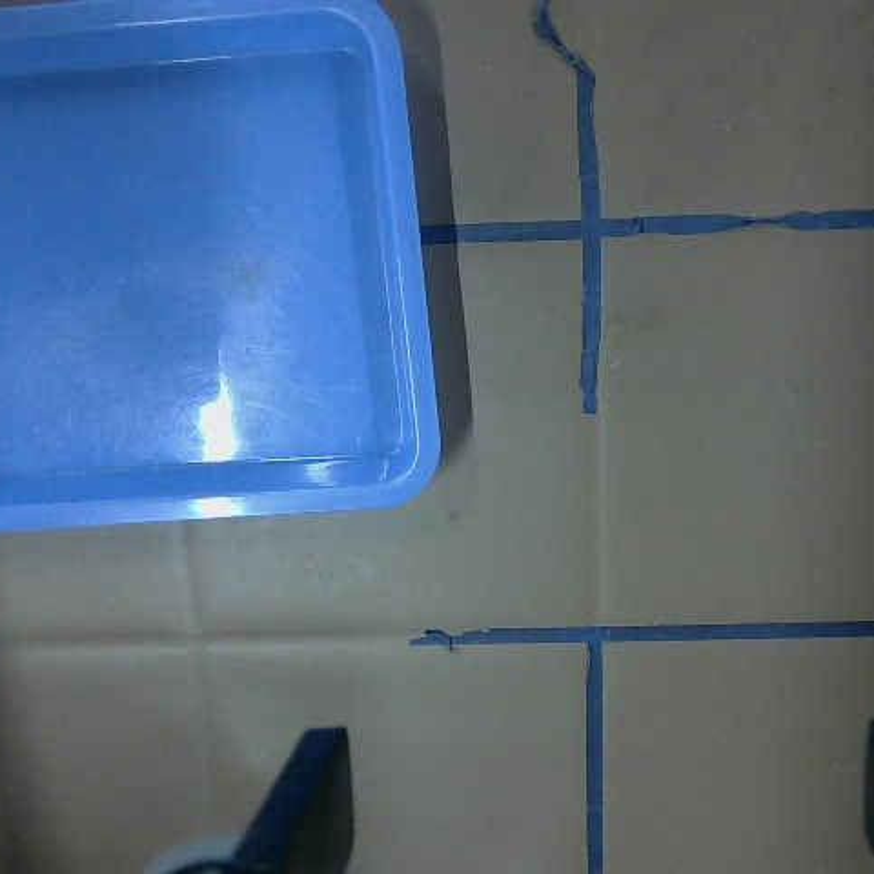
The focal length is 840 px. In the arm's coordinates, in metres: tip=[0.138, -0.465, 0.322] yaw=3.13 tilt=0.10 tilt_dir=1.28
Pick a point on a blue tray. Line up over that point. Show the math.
Blue tray: pixel (192, 310)
Going straight down, the gripper lands at: (579, 430)
Error right in the picture ≈ -0.215 m
Error up in the picture ≈ 0.072 m
Picture right, in the arm's axes = (cos(yaw), sin(yaw)) = (cos(3.13), sin(3.13)) = (-1.000, 0.012)
Picture up, in the arm's axes = (-sin(yaw), cos(yaw)) = (-0.012, -1.000)
Move = error right × picture right + error up × picture up = -0.215 × (-1.000, 0.012) + 0.072 × (-0.012, -1.000) = (0.214, -0.075) m
New position = tip + move = (0.138, -0.465) + (0.214, -0.075) = (0.352, -0.540) m
Distance to move = √(0.214² + (-0.075)²) = 0.227 m
Already lined up (within 0.02 m)? 0.227 ≥ 0.02, so no
